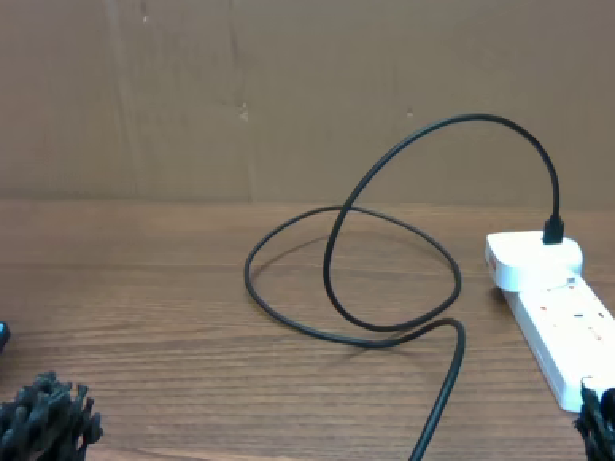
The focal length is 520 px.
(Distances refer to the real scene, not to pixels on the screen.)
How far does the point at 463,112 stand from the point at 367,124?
107 millimetres

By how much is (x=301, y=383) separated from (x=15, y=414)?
29.4 centimetres

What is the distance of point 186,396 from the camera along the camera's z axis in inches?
14.02

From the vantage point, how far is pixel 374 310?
42.9cm

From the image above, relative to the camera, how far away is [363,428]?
12.60 inches

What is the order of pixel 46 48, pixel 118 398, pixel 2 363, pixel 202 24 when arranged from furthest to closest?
pixel 46 48 → pixel 202 24 → pixel 2 363 → pixel 118 398

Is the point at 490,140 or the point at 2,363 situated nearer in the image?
the point at 2,363

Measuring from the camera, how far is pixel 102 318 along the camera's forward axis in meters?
0.446

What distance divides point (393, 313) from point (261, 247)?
0.171 metres

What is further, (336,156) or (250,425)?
(336,156)

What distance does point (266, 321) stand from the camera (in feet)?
1.396

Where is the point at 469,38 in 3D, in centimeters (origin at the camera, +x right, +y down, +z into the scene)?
(17.0, -20.1, 52.6)

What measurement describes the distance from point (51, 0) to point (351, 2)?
334 mm

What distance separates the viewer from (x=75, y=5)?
58.3 cm

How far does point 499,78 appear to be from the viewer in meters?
0.539

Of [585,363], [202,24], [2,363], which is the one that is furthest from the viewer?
[202,24]

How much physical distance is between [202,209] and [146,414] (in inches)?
12.88

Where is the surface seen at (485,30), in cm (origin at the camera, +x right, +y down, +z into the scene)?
(18.5, -20.8, 52.0)

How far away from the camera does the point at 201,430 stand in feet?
1.081

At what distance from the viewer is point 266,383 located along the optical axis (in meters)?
0.361

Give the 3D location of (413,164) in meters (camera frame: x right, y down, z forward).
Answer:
(0.126, -0.077, 0.598)

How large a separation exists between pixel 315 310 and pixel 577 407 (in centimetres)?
20.8

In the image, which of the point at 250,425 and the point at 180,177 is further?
the point at 180,177
